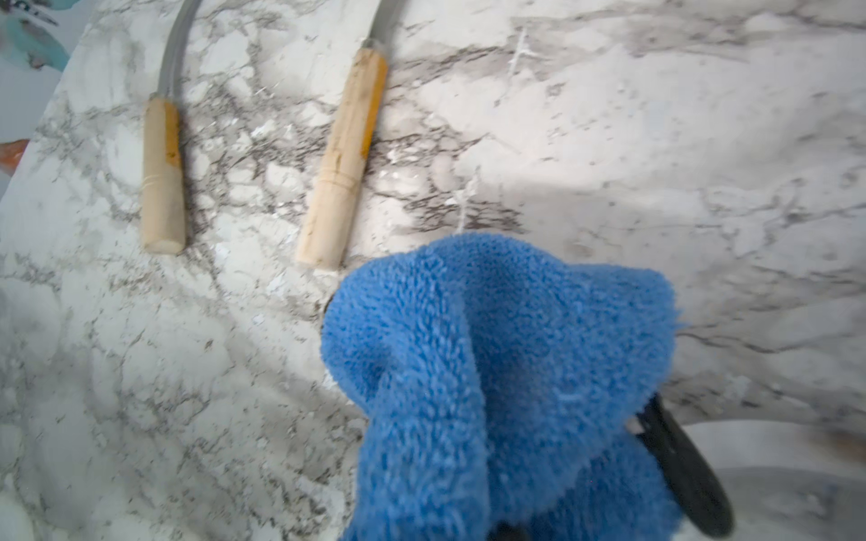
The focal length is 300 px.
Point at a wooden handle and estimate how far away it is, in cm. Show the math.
Pixel: (326, 230)
Edge pixels: (315, 267), (379, 52)
Size in the image = √((379 - 315)² + (267 - 52)²) = 224 px
Real size ≈ 12.8 cm
Depth = focal length · real size / size in the image = 300 · 12.8 / 224 = 17.1 cm
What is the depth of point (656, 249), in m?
0.133
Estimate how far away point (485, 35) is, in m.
0.182
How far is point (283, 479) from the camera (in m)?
0.166
